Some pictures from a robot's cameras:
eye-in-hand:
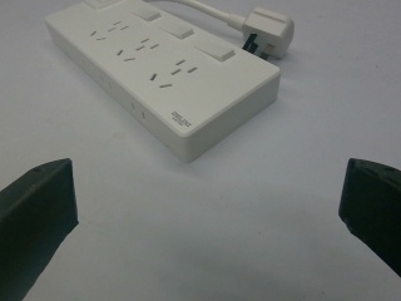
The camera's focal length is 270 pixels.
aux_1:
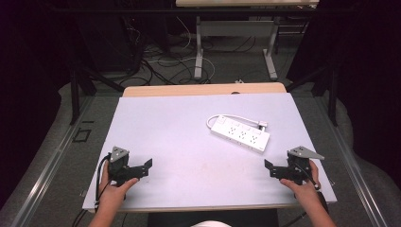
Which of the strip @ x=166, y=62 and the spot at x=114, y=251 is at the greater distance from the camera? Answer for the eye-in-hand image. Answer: The strip @ x=166, y=62 is further away.
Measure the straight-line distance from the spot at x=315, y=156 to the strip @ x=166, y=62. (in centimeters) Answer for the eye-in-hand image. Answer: Best guess: 11.6 cm.
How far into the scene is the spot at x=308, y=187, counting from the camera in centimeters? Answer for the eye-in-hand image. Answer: About 15.4 cm from the camera.
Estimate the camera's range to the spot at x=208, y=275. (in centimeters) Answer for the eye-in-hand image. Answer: Roughly 12.6 cm from the viewpoint.
